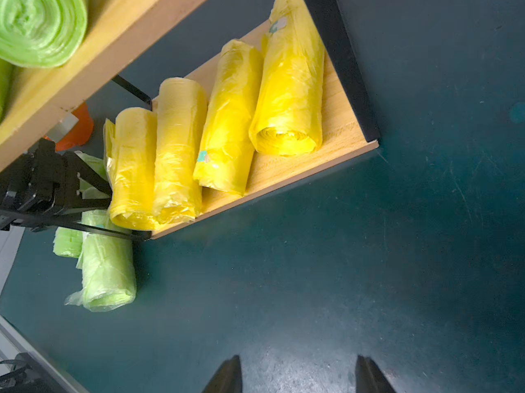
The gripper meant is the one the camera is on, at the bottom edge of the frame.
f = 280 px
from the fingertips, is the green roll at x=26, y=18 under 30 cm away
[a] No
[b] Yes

[b]

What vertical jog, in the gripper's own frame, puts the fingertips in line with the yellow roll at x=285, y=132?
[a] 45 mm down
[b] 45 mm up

[b]

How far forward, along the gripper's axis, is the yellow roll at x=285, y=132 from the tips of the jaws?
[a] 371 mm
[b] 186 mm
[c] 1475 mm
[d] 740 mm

[b]

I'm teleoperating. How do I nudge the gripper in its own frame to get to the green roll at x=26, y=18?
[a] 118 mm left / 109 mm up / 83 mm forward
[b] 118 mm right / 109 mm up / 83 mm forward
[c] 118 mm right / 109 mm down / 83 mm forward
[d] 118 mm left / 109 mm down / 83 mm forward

[a]

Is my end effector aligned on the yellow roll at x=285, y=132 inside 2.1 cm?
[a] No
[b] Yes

[a]

